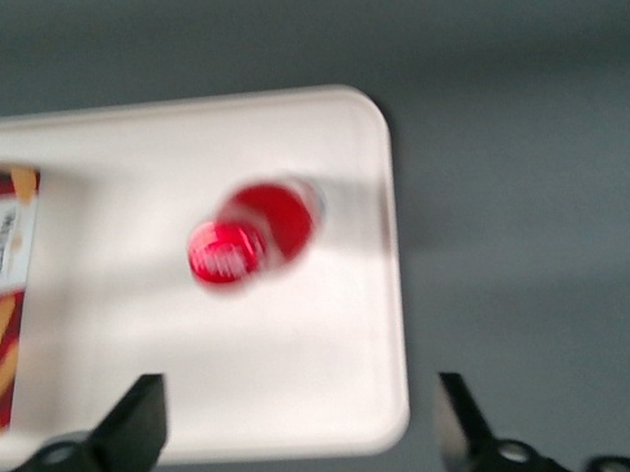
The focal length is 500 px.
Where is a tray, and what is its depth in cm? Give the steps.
Position in the image: (285, 369)
Opposite edges: (143, 105), (178, 462)
Size in pixels = sqrt((178 - 143)**2 + (462 - 105)**2) = 359 px
True size ~ 28.0 cm
Distance from the camera = focal length * true size / size in pixels = 500 * 28.0 / 359 = 39.0 cm
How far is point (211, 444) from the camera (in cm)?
39.0
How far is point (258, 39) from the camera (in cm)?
36.5
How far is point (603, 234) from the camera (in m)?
0.366
